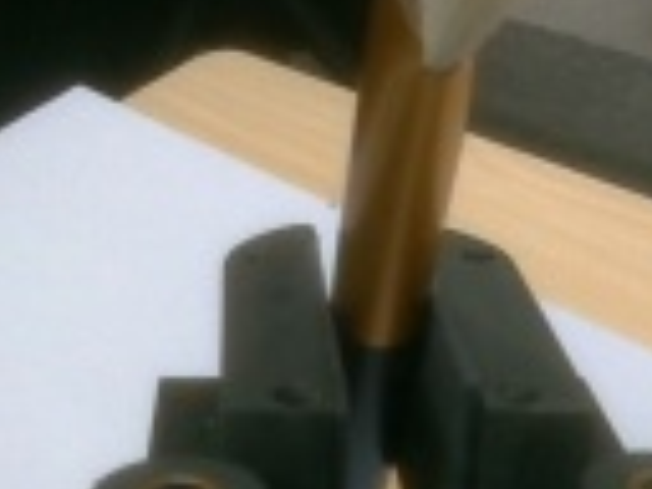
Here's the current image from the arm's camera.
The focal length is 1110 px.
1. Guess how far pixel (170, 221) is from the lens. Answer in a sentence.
The distance from the camera to pixel (170, 221) is 50.3 centimeters.
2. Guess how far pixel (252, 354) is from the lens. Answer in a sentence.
The distance from the camera to pixel (252, 354) is 8.3 centimeters.
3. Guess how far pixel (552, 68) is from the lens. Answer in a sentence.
The distance from the camera to pixel (552, 68) is 195.6 centimeters.
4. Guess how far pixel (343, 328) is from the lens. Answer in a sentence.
The distance from the camera to pixel (343, 328) is 9.5 centimeters.
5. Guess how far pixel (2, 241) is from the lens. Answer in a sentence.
The distance from the camera to pixel (2, 241) is 50.6 centimeters.
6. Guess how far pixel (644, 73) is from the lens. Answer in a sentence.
The distance from the camera to pixel (644, 73) is 190.4 centimeters.
